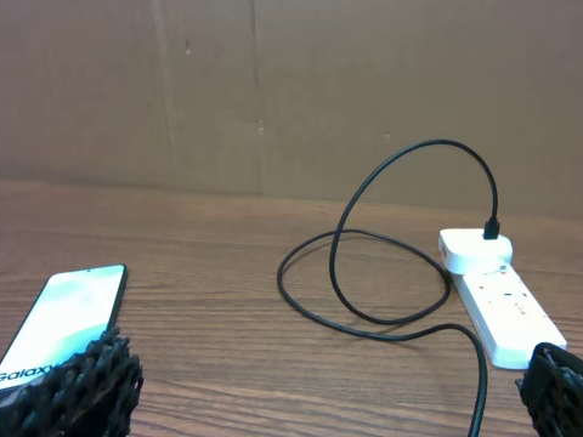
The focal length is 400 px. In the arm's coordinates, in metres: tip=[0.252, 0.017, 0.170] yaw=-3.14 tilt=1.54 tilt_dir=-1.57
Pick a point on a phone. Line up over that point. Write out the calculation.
Phone: at (72, 313)
Where the gripper would land: below the picture
Error right in the picture ≈ -0.242 m
Error up in the picture ≈ 0.210 m
Picture right, in the arm's axes = (cos(yaw), sin(yaw)) = (cos(-3.14), sin(-3.14)) = (-1.000, -0.002)
Picture up, in the arm's axes = (-sin(yaw), cos(yaw)) = (0.002, -1.000)
Move = error right · picture right + error up · picture up = -0.242 · (-1.000, -0.002) + 0.210 · (0.002, -1.000) = (0.242, -0.210) m
Target = tip + move = (0.252, 0.017) + (0.242, -0.210) = (0.494, -0.193) m
Distance to move = √(0.242² + (-0.210)²) = 0.320 m
Lined up before moving (within 0.02 m)? 0.320 ≥ 0.02, so no
